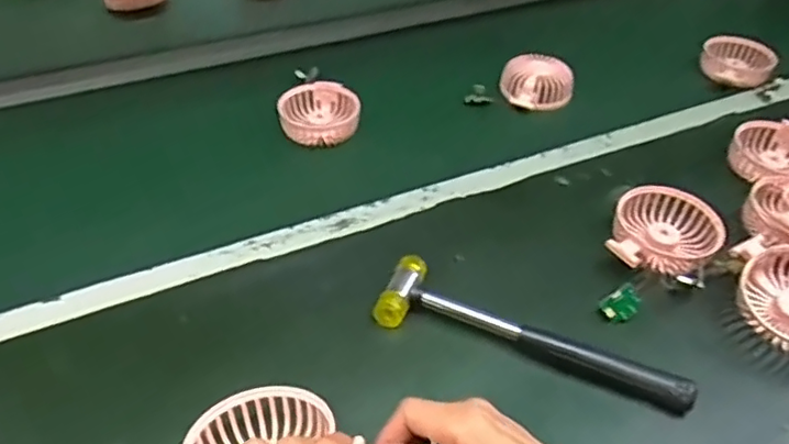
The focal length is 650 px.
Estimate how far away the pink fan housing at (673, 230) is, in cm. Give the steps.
Edges: (605, 241), (725, 241)
Physical span ≈ 10.7 cm
Apparent span = 725 - 605 = 120 px
Depth = focal length · physical span / apparent span = 650 · 10.7 / 120 = 58.0 cm
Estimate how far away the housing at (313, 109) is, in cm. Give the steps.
Edges: (276, 108), (361, 108)
Physical span ≈ 9.9 cm
Apparent span = 361 - 276 = 85 px
Depth = focal length · physical span / apparent span = 650 · 9.9 / 85 = 75.7 cm
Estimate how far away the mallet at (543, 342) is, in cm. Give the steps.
Edges: (388, 280), (682, 415)
Physical span ≈ 25.0 cm
Apparent span = √((682 - 388)² + (415 - 280)²) = 324 px
Depth = focal length · physical span / apparent span = 650 · 25.0 / 324 = 50.2 cm
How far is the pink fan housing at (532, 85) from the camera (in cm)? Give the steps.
Edges: (499, 80), (574, 80)
Physical span ≈ 9.5 cm
Apparent span = 574 - 499 = 75 px
Depth = focal length · physical span / apparent span = 650 · 9.5 / 75 = 82.3 cm
